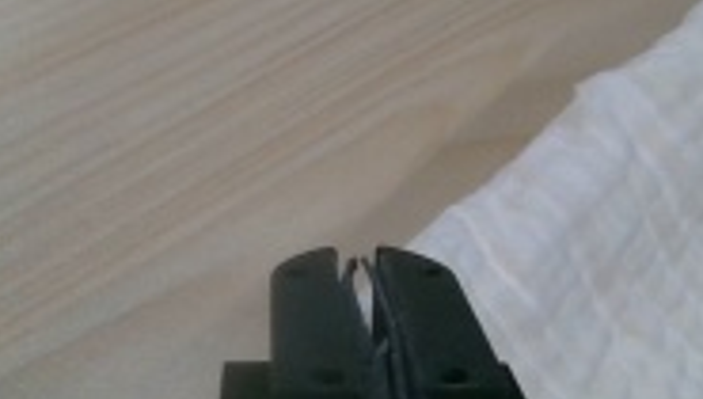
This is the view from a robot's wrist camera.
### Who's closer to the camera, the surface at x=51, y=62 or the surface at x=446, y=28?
surface at x=51, y=62

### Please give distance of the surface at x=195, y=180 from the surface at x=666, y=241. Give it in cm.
10.1

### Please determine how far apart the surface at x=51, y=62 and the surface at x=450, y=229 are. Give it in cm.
9.7

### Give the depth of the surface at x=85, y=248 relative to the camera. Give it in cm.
15.7

